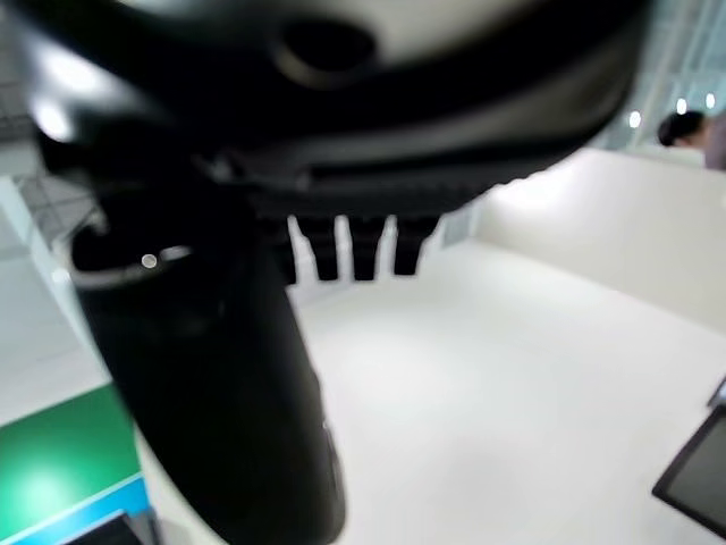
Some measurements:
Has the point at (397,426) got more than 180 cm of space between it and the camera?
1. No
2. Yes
1

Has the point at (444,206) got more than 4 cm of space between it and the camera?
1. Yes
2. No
1

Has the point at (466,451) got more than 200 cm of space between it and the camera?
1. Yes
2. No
2

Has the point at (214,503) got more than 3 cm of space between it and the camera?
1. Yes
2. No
1

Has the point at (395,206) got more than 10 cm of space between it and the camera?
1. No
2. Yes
1

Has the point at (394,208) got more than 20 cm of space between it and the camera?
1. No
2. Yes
1

